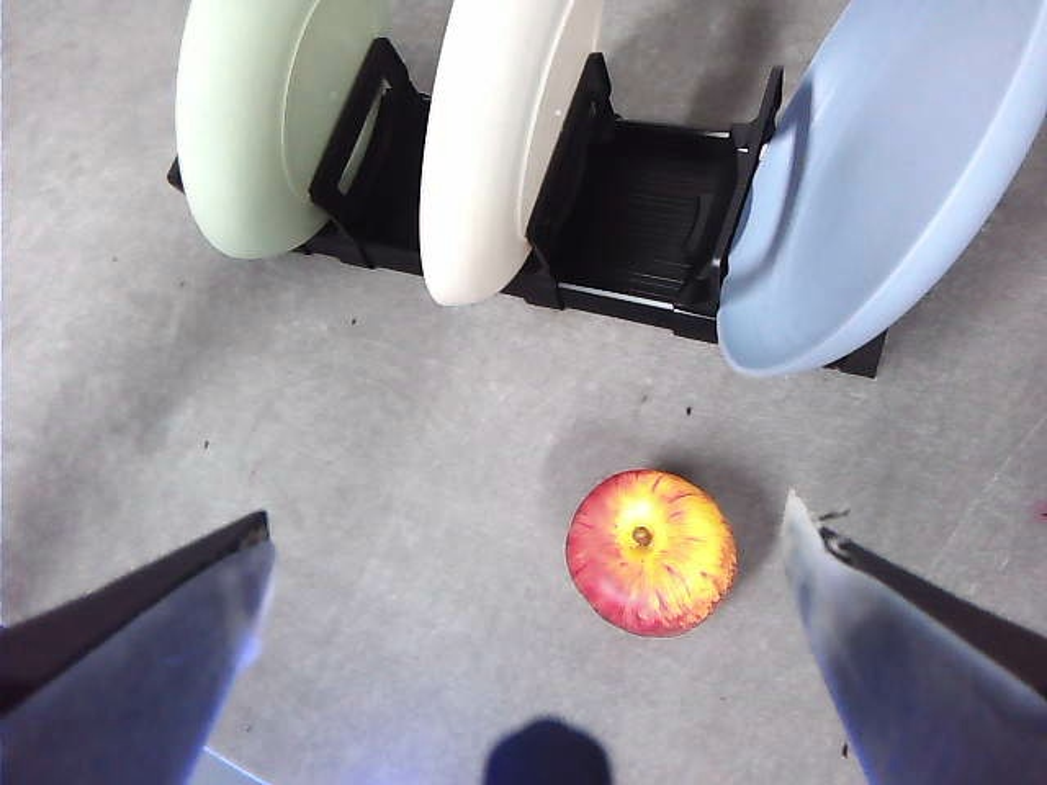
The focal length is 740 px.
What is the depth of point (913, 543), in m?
0.33
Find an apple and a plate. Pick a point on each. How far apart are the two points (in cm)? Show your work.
Apple: at (651, 551), depth ~ 30.8 cm
Plate: at (267, 66), depth ~ 33.5 cm
Difference in the image plane ~ 27.4 cm
Depth difference = 33.5 - 30.8 = 2.7 cm
Distance = sqrt(difference in the image plane**2 + depth difference**2) = sqrt(27.4**2 + 2.7**2) = 27.5 cm
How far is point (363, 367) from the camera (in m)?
0.45
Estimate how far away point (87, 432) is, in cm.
50.2
